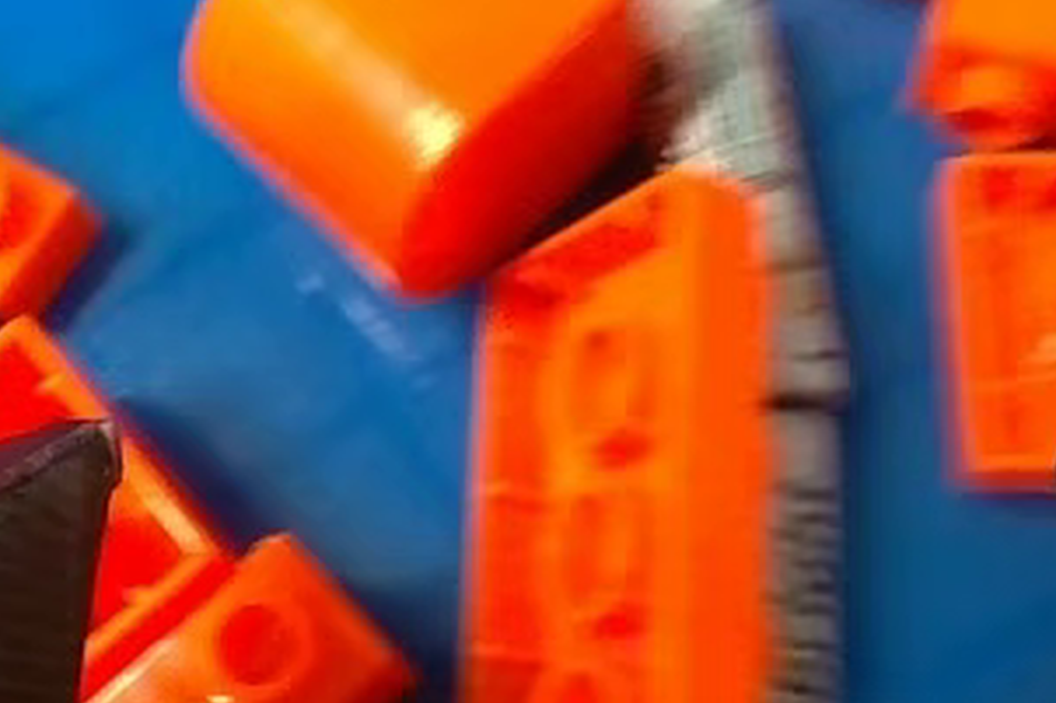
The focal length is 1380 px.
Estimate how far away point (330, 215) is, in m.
0.14
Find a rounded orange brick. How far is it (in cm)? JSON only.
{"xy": [414, 40], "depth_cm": 12.8}
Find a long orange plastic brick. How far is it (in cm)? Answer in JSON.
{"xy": [627, 571], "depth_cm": 11.9}
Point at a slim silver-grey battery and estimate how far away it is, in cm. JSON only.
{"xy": [785, 428], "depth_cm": 12.5}
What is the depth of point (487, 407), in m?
0.14
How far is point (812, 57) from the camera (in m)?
0.15
